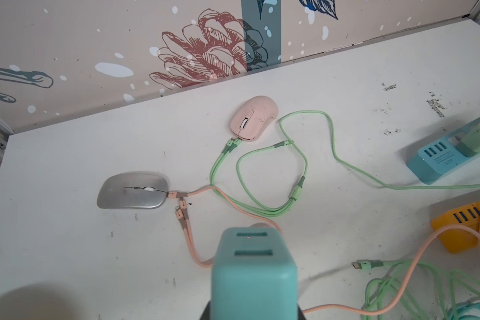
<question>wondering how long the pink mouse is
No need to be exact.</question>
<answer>93 millimetres</answer>
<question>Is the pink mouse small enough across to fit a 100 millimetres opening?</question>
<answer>Yes</answer>
